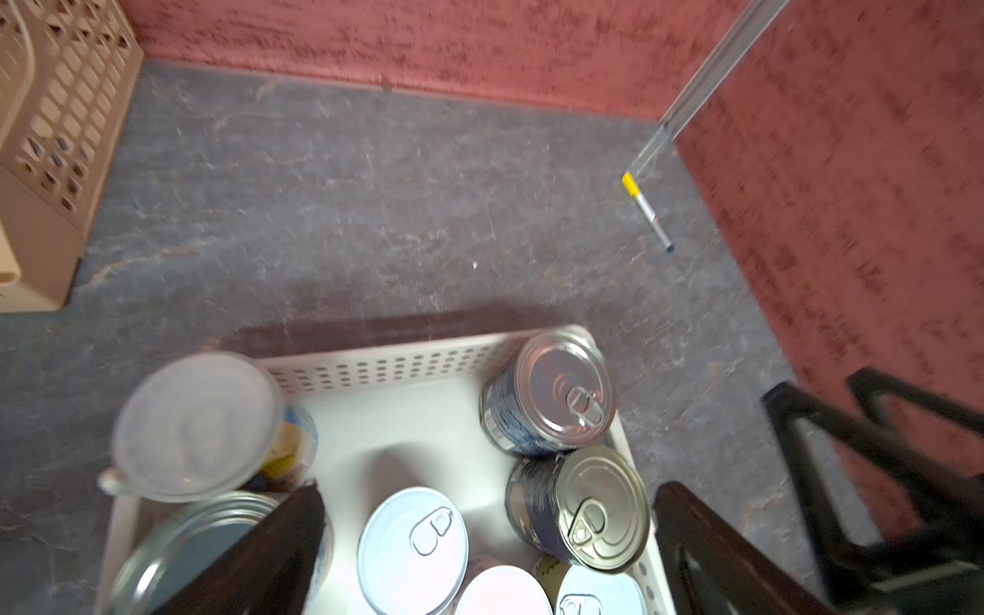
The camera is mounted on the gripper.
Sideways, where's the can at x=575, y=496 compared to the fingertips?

From here, 6.1 cm right.

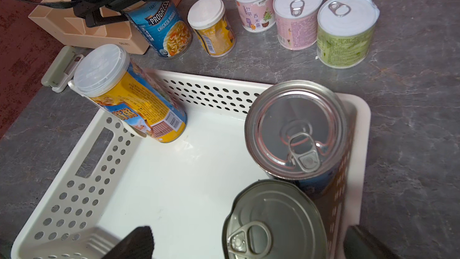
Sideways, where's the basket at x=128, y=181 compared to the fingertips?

From here, 18.7 cm left.

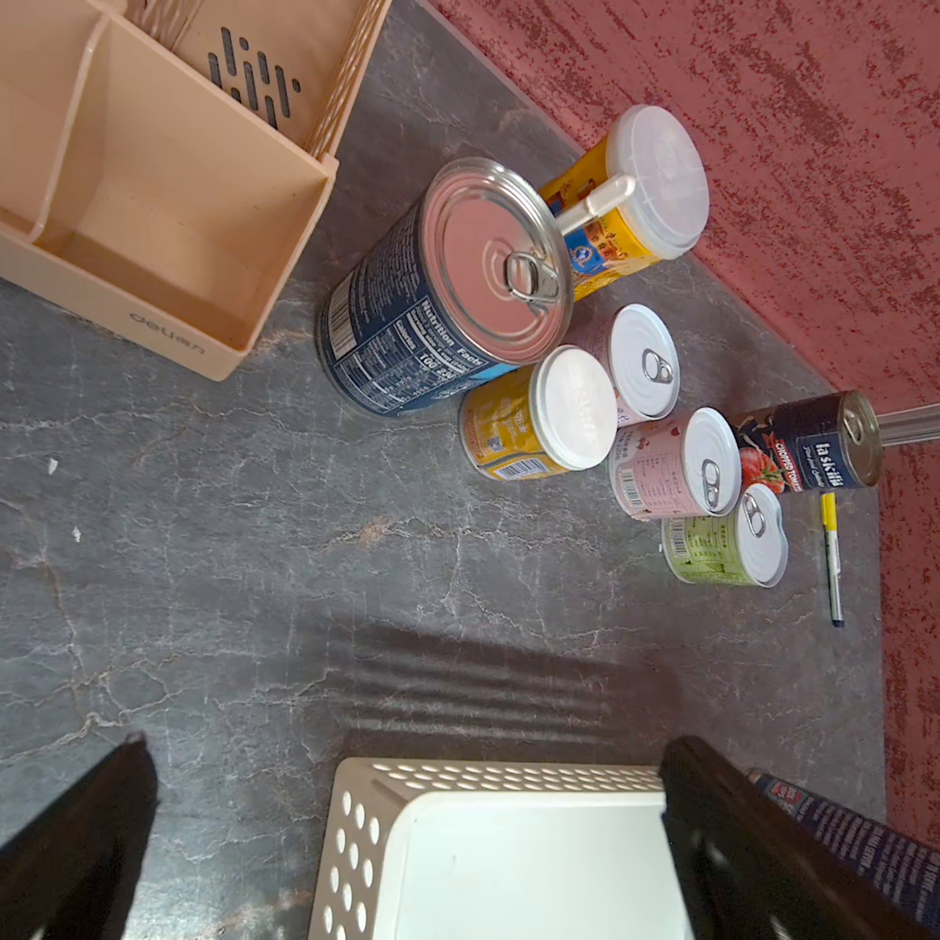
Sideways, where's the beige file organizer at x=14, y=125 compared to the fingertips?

From here, 15.2 cm left.

